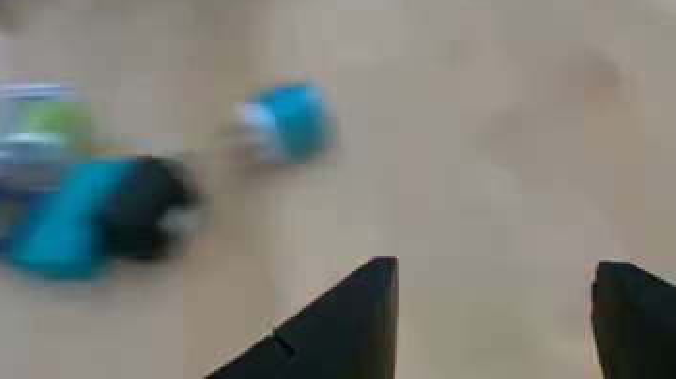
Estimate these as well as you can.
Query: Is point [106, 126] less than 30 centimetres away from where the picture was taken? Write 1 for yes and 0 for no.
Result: 0
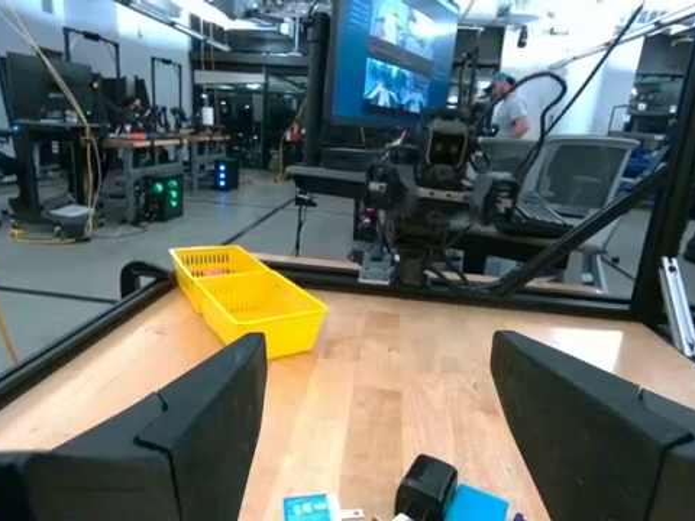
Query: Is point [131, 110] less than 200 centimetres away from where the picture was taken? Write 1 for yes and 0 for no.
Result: 0
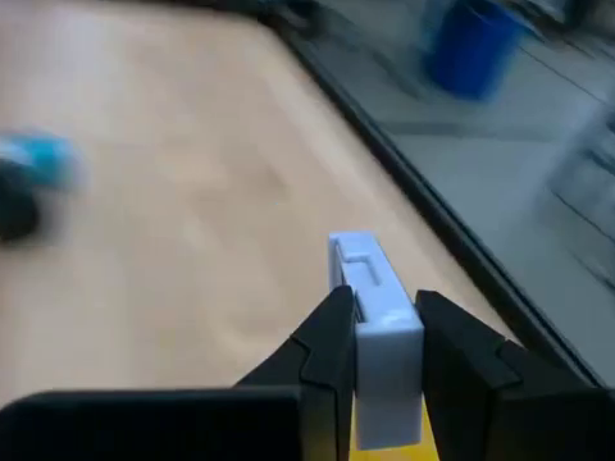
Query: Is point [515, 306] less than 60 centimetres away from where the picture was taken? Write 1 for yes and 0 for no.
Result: 1
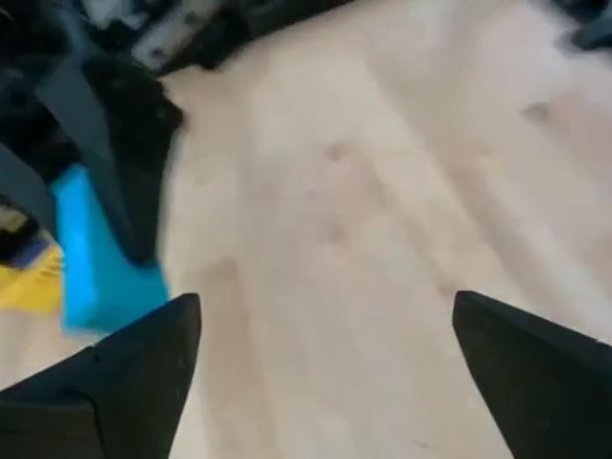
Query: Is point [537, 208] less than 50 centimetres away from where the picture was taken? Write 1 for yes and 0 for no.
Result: 1
